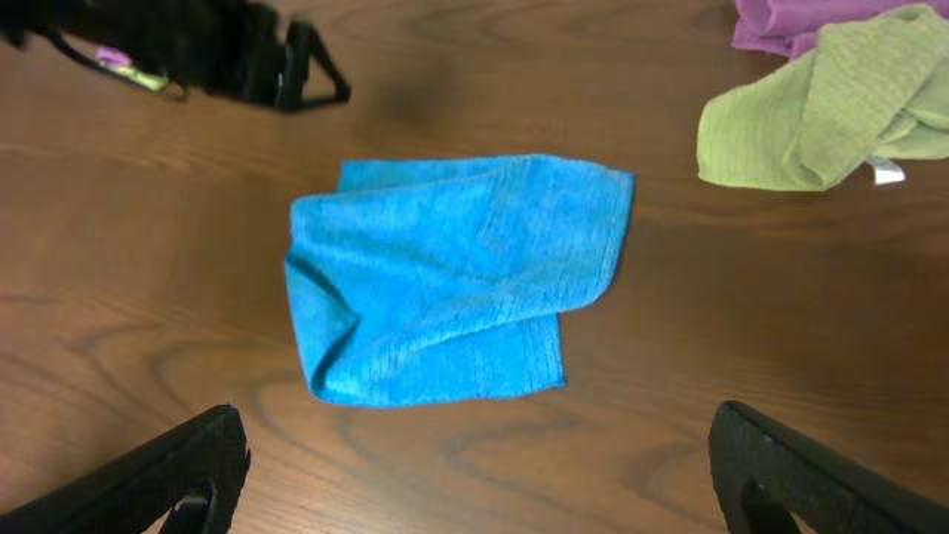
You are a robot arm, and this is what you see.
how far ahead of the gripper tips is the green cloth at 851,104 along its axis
Around 33.0 cm forward.
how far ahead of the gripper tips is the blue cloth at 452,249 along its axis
Around 34.3 cm forward.
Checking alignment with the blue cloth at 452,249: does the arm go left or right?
Going by the photo, left.
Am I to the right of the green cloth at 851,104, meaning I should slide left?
no
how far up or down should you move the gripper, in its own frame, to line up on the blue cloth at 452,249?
Move 10.3 cm down.
